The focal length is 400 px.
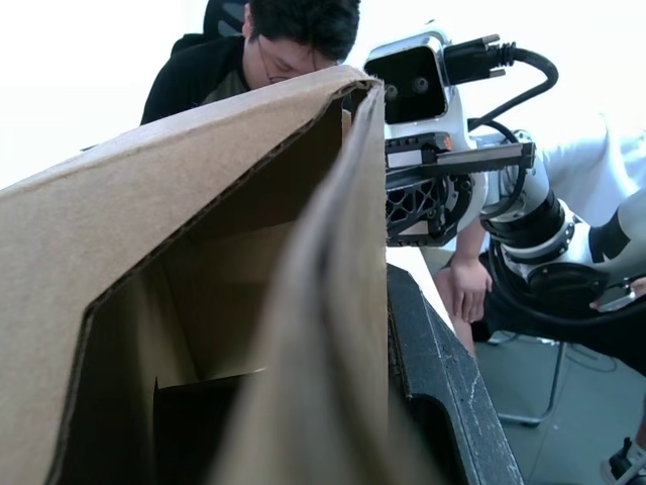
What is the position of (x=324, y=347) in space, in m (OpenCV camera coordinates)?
(0.000, 0.021, 0.078)

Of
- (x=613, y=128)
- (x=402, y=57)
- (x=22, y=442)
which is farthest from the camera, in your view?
(x=613, y=128)

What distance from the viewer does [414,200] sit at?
20.6 centimetres

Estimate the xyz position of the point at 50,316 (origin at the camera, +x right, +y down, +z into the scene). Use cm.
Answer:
(-4.7, 1.3, 6.8)

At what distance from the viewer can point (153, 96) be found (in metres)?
0.921

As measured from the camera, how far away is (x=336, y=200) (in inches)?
3.13

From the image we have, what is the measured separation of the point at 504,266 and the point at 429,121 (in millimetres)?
221

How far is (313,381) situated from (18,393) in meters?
0.050

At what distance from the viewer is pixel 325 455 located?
2.89 inches

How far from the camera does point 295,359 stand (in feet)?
0.250

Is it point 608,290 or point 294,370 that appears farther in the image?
point 608,290

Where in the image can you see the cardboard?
(202, 254)

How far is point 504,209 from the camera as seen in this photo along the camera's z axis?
31.0 cm

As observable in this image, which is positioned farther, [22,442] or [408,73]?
[408,73]

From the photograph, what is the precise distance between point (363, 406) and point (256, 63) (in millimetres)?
859

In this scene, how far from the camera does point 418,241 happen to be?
0.222 m

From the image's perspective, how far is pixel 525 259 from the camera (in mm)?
355
